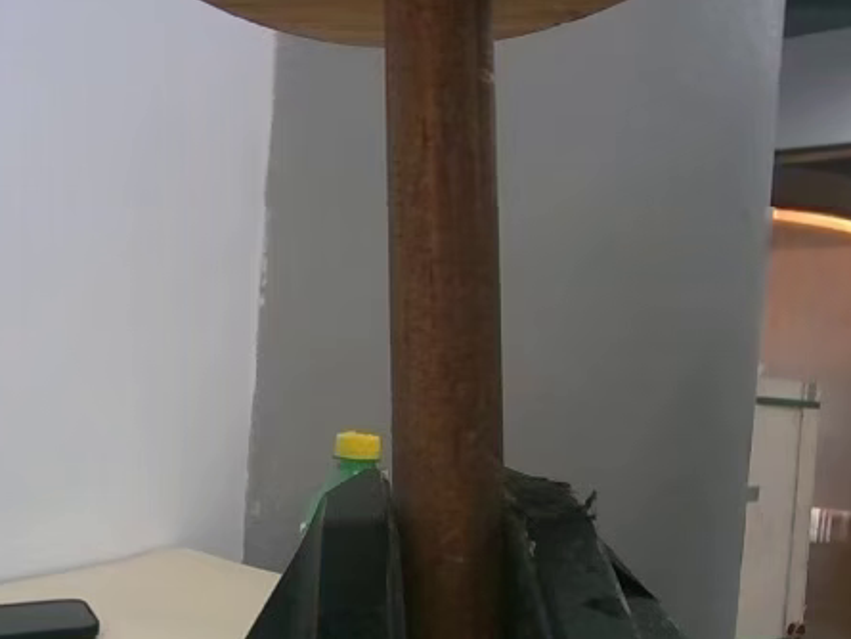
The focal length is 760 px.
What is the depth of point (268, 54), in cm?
84.1
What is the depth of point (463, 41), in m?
0.077
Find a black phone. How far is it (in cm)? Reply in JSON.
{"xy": [50, 622], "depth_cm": 50.1}
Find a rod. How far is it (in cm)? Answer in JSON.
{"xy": [436, 0], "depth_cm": 7.7}
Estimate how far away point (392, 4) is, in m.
0.080
